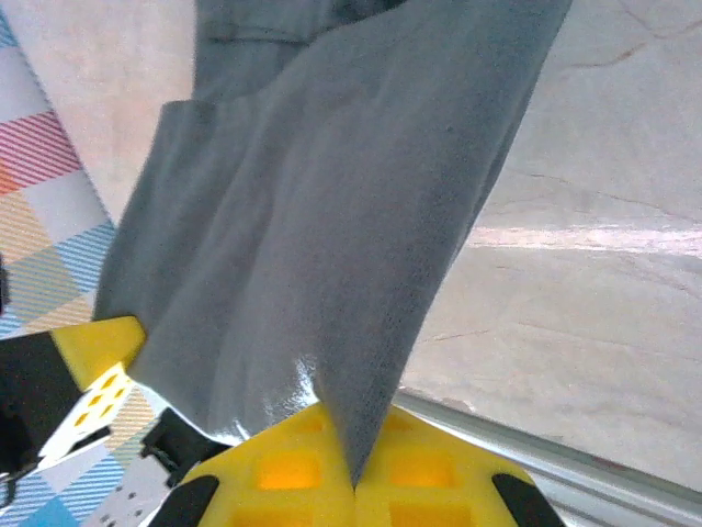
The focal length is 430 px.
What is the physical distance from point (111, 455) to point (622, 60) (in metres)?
0.839

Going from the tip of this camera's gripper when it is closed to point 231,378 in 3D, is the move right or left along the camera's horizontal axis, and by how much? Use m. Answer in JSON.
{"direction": "left", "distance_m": 0.046}

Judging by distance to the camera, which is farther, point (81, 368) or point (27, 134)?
point (27, 134)

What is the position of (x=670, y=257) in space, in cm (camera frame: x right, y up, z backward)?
(14.6, 0.3, -19.1)

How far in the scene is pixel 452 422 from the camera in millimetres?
354

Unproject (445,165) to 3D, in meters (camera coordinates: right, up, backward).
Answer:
(0.026, 0.026, -0.111)

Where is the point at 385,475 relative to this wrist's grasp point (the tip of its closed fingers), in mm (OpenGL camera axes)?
(5, 3, 28)

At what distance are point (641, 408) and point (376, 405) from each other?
0.228 m

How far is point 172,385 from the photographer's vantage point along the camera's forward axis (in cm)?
19.5

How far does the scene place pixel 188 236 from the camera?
0.745ft

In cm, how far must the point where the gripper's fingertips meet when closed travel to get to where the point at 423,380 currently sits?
27.1

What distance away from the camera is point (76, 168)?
2.131 ft

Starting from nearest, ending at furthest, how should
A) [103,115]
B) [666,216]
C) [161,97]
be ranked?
[666,216] < [161,97] < [103,115]

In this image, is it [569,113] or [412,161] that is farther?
[569,113]

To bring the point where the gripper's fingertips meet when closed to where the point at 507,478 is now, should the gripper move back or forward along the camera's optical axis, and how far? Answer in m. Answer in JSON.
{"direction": "back", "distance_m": 0.032}

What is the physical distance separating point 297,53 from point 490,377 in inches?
9.49

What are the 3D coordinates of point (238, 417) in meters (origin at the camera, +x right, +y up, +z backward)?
(-0.039, -0.056, -0.156)

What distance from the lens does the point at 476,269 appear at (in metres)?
0.263

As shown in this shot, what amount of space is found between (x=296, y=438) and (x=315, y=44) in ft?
0.645

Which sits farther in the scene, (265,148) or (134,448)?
(134,448)

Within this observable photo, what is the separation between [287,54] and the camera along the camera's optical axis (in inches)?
9.55

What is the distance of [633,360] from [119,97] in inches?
19.63

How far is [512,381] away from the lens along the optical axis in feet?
0.947

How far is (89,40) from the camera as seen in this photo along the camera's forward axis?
426mm

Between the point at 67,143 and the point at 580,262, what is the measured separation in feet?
2.315

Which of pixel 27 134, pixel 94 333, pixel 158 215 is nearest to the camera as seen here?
pixel 94 333

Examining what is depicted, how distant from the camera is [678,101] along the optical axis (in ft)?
0.535
